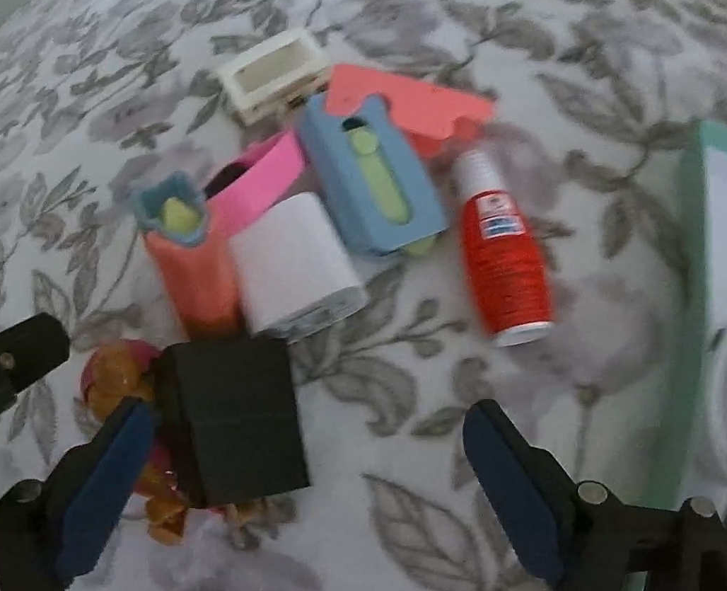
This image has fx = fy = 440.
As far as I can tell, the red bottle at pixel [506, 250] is 0.142 m from the camera.
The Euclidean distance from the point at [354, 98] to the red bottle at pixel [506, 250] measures 0.082 m.
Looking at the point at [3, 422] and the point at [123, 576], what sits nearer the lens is the point at [123, 576].
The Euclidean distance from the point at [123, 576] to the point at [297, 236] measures 0.161 m.
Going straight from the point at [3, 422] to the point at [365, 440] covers 0.198 m.
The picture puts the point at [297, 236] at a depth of 0.149 m.
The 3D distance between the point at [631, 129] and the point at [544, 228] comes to 0.079 m.
